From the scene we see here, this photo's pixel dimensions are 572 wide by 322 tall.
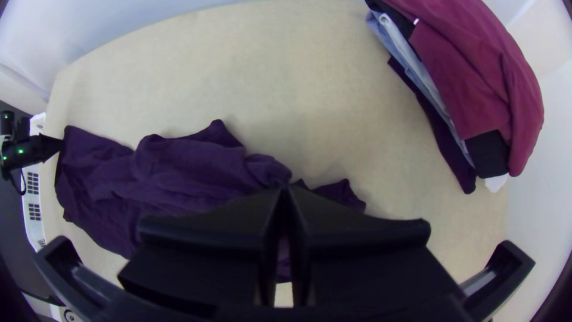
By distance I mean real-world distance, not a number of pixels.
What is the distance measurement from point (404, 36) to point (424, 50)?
0.139 ft

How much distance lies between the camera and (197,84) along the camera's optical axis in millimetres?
266

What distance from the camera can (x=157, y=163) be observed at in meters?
0.212

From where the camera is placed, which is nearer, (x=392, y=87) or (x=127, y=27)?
(x=392, y=87)

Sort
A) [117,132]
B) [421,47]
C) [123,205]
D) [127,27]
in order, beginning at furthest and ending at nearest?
[127,27], [117,132], [123,205], [421,47]

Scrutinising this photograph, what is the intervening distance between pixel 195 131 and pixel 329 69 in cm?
19.8

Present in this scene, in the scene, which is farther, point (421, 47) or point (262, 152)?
point (262, 152)

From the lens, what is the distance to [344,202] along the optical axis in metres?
0.217

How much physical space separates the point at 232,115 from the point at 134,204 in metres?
0.186

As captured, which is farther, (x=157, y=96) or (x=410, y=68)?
(x=157, y=96)

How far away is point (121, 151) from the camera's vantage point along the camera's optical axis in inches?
9.65

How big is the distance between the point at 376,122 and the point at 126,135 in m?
0.375

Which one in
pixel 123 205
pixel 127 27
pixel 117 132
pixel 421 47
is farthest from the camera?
pixel 127 27

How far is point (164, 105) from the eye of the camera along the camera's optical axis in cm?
26.2

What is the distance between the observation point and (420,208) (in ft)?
0.720

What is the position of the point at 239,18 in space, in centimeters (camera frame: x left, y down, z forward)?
(7.7, -19.5, 29.1)

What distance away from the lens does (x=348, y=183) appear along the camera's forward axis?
0.221 m

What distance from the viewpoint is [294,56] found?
270 millimetres

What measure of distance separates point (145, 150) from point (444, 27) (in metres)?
0.376

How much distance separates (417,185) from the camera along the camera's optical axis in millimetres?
226

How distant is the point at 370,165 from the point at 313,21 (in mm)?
230

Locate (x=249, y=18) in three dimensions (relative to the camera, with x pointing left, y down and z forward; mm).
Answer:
(59, -191, 290)

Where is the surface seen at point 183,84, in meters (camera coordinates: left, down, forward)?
(0.151, -0.077, 0.268)
